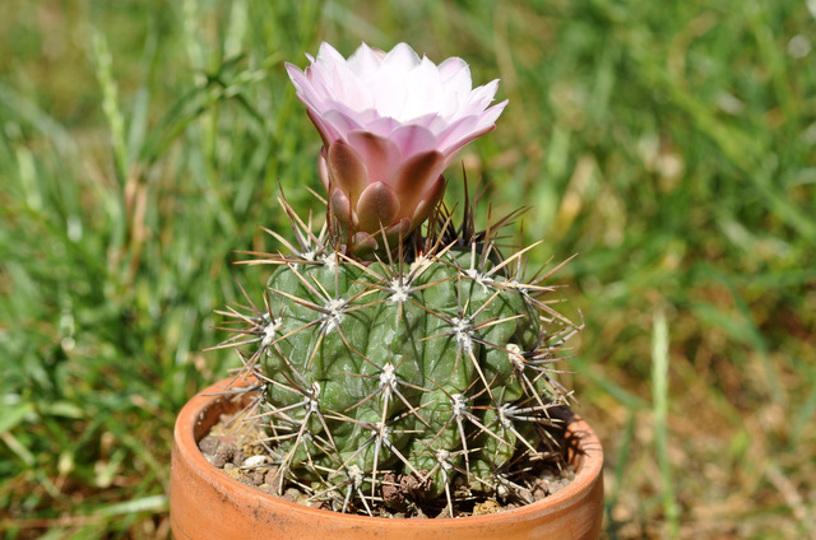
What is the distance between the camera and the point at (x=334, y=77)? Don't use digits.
twenty-nine centimetres
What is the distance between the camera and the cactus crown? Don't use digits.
twenty-eight centimetres
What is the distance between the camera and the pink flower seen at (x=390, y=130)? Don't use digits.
twenty-seven centimetres
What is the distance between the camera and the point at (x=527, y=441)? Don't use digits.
thirty-one centimetres
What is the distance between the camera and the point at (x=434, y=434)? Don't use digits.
twenty-nine centimetres
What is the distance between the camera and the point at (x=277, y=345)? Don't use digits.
twenty-eight centimetres
